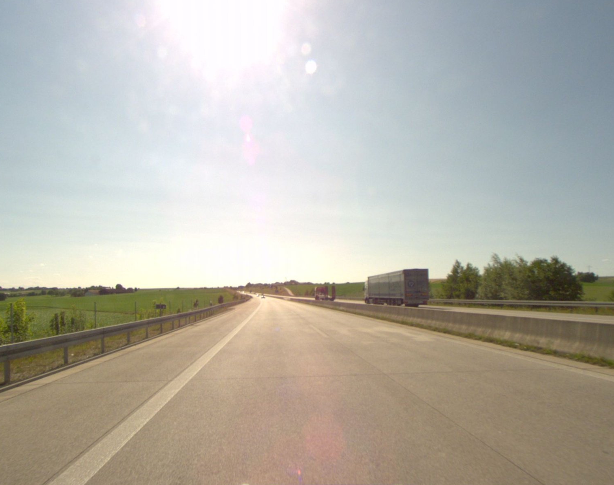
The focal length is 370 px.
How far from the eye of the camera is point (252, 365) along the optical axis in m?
8.53

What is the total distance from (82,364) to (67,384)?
7.22ft

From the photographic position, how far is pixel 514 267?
38449 mm

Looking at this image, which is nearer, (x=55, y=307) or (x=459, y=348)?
(x=459, y=348)

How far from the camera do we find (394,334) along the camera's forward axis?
570 inches

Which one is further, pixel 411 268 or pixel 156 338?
pixel 411 268

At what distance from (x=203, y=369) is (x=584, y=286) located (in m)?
36.5

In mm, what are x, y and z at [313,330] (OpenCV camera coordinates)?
(248, 4083, 16904)

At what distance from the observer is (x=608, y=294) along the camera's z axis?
27111 mm

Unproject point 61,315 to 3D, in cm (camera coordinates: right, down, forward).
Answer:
(-1367, 398, 1909)

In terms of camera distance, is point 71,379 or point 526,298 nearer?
point 71,379

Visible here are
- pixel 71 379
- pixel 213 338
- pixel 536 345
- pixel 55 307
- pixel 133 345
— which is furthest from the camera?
pixel 55 307

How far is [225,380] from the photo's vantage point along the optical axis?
279 inches

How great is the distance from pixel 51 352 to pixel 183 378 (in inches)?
127

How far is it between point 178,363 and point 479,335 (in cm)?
939

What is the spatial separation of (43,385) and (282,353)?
19.5 feet

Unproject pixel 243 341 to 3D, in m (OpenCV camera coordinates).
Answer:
(-2.40, 3.67, 13.25)

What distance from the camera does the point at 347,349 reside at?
10.9m

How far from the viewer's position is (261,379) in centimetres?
705

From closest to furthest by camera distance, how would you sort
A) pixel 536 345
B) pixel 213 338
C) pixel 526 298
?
pixel 536 345 → pixel 213 338 → pixel 526 298

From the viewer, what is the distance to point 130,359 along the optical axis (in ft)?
31.6

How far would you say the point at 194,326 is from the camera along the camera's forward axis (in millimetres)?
21002

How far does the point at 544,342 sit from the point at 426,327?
6.78 metres
